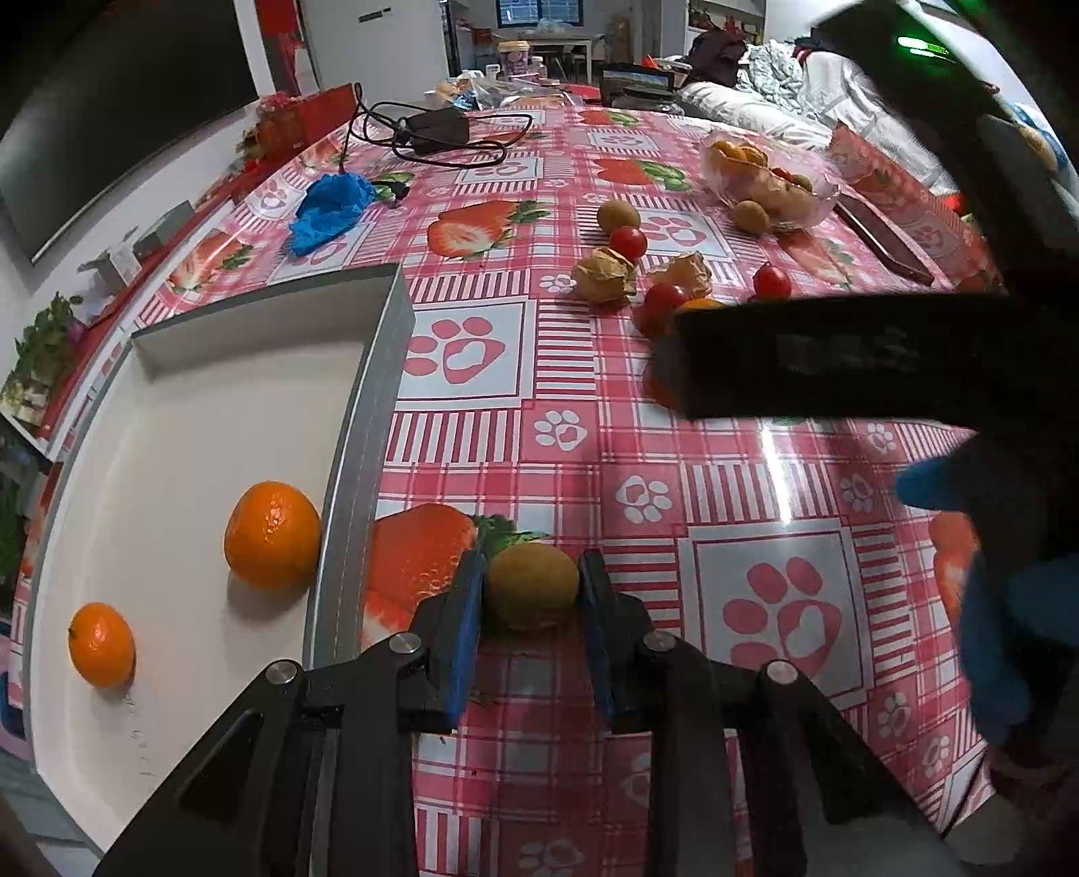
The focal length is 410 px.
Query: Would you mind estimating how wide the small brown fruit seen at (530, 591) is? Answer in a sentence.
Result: The small brown fruit seen at (530, 591) is roughly 2.4 cm across.
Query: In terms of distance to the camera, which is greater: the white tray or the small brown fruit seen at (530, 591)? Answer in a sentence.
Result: When the white tray and the small brown fruit seen at (530, 591) are compared by camera distance, the farther is the white tray.
